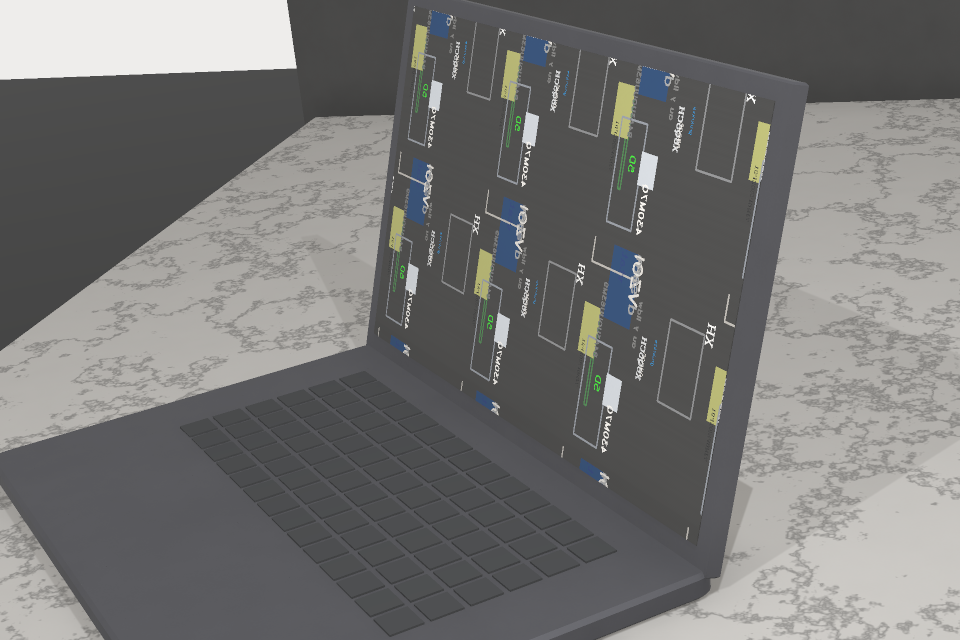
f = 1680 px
> In terms of distance from the camera, by what margin does pixel (240,133) exceed the laptop at (477,375)? (Unit: centimetres)
372.4 centimetres.
> In terms of distance from the camera, by what margin does pixel (97,205) exceed pixel (47,460)? (Unit: centimetres)
320.0 centimetres.
> How far apart are the laptop at (477,375) and pixel (535,480) in real space, point to point? (Unit: centimetres)
9.1 centimetres.
> How far is pixel (426,147) from pixel (570,138)? (Unit: centimetres)
14.7 centimetres.
> Could you figure out which of pixel (570,138) and pixel (426,147) is farther away?
Pixel (426,147).
> Depth to pixel (535,480), please. (Unit: centimetres)
81.0 centimetres.
> Compute the depth of pixel (456,94) in camera coordinates. (Unit: centimetres)
90.1 centimetres.
> Please estimate how far pixel (456,94) lies from pixel (240,133). (Unit: centimetres)
378.0 centimetres.
